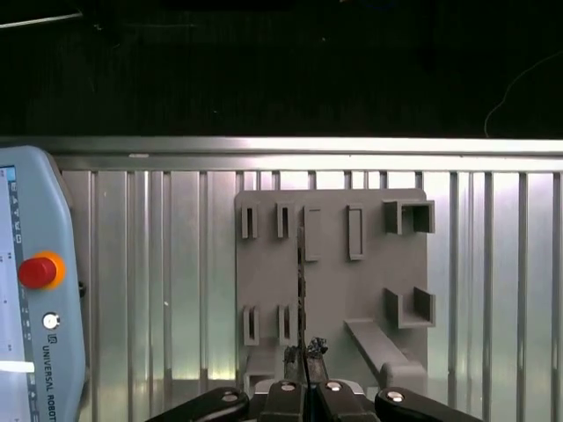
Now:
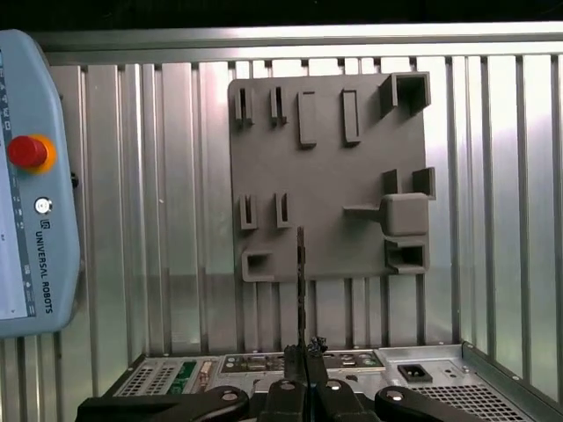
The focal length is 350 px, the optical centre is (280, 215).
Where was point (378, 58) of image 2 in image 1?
[385, 171]
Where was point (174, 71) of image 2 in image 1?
[182, 178]
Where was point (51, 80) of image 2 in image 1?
[63, 197]
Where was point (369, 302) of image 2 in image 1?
hidden
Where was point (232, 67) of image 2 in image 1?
[240, 175]
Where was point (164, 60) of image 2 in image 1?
[172, 168]
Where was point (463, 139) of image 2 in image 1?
[464, 253]
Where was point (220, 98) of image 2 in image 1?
[227, 207]
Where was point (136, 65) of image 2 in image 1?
[146, 172]
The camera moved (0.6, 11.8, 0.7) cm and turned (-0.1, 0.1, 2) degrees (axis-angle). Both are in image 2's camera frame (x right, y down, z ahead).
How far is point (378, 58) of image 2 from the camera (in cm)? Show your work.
In image 1: (385, 171)
Lens distortion: small
Corrected for the turn = (385, 171) rotated by (0.1, -0.1, -2) degrees = (383, 167)
Shift in y = 167 - 58 = 109 px
Pixels from centre = 167 - 215 = -48 px
Depth = (focal length × move down - pixels from centre × move ahead) / shift = (350 × 11.8 - (-48) × 0.7) / 109 = (4130 - (-33.6)) / 109 = 4163.6 / 109 = 38.2 cm
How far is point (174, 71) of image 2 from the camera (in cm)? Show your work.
In image 1: (182, 178)
Lens distortion: small
Corrected for the turn = (182, 178) rotated by (0.1, -0.1, -2) degrees = (180, 181)
Shift in y = 181 - 71 = 110 px
Pixels from centre = 181 - 215 = -34 px
Depth = (focal length × move down - pixels from centre × move ahead) / shift = (350 × 11.8 - (-34) × 0.7) / 110 = (4130 - (-23.8)) / 110 = 4153.8 / 110 = 37.8 cm
